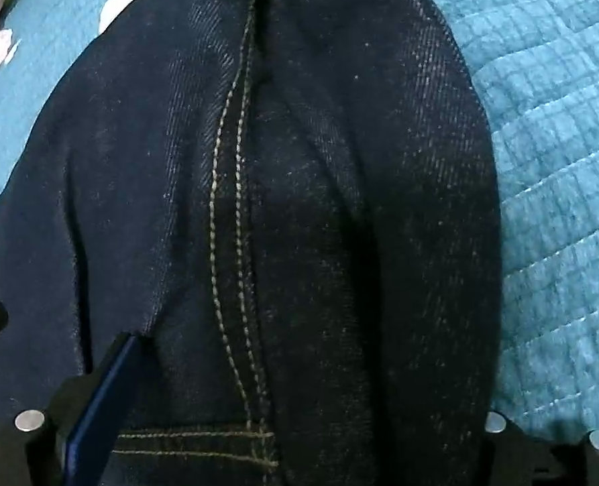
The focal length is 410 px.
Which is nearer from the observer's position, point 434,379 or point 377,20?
point 434,379

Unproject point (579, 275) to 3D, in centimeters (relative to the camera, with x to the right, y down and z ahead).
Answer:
(7.6, 0.9, 9.2)

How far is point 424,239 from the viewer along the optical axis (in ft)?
0.30

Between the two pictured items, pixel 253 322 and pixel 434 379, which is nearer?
pixel 434 379

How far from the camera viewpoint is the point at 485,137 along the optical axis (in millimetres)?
87

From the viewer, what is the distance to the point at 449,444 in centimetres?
7.5

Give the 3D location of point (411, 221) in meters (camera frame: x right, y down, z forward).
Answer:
(0.026, -0.005, 0.093)

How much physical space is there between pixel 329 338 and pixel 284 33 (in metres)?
0.10

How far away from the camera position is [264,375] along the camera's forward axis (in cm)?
9.9

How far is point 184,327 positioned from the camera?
0.11 meters

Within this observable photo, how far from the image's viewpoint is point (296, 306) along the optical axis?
10.1cm

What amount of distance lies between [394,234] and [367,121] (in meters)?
0.03

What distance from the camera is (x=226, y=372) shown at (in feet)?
0.34

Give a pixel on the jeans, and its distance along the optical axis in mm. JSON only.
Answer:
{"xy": [289, 201], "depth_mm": 107}

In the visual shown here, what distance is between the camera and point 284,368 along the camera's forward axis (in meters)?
0.10

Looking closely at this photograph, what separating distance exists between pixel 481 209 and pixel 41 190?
0.18 metres

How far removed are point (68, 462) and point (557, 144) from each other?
0.14m
